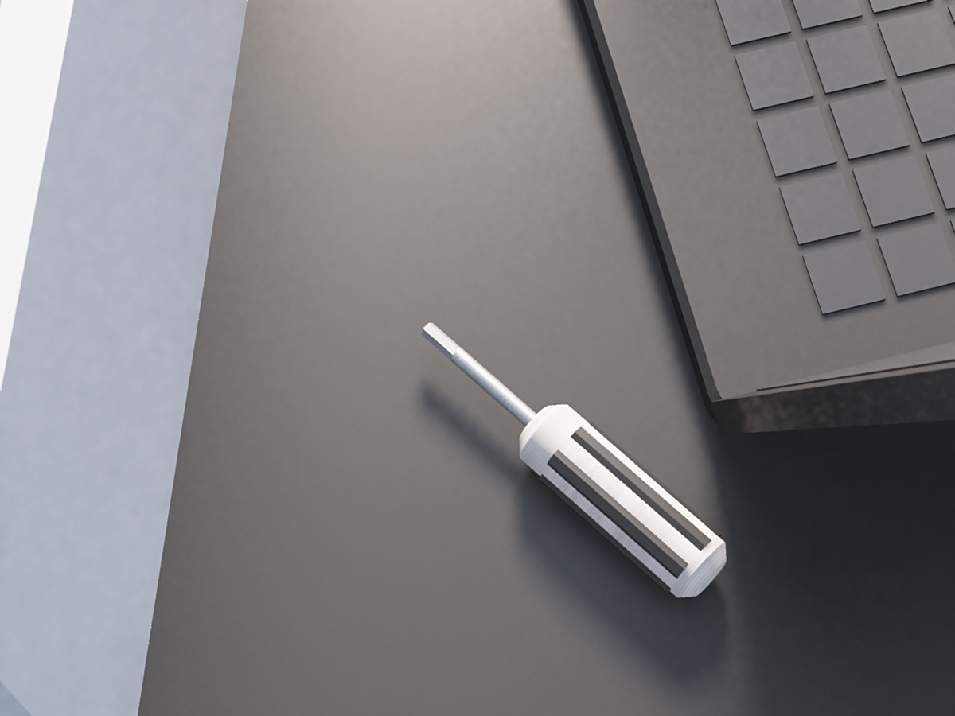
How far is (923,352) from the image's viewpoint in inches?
18.15

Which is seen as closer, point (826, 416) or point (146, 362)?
point (826, 416)

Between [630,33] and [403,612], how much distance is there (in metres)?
0.159

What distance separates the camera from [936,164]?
535 millimetres

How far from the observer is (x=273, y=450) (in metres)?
0.521

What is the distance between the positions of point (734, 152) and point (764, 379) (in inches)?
2.38

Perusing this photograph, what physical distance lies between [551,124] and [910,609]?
0.498ft

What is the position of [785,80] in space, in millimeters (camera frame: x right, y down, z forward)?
(78, -70, 543)

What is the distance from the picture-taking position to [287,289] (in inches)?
21.13

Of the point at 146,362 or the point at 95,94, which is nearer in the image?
the point at 95,94

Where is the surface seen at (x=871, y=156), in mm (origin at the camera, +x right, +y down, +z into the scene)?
(98, -50, 537)

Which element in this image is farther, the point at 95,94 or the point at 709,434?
the point at 709,434

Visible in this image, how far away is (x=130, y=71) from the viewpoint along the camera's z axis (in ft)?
1.396

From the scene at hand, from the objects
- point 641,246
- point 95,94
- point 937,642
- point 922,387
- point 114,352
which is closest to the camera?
point 922,387

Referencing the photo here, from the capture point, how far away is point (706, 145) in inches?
21.18

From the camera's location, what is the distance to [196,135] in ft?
1.666

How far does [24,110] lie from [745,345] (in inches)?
8.37

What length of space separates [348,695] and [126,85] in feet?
0.517

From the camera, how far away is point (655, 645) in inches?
19.86

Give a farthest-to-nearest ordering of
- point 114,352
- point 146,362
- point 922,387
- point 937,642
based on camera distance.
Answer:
point 937,642 → point 146,362 → point 114,352 → point 922,387

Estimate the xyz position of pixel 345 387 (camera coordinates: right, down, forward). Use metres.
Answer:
(-0.032, 0.007, 0.527)

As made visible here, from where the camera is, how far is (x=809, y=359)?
1.697ft
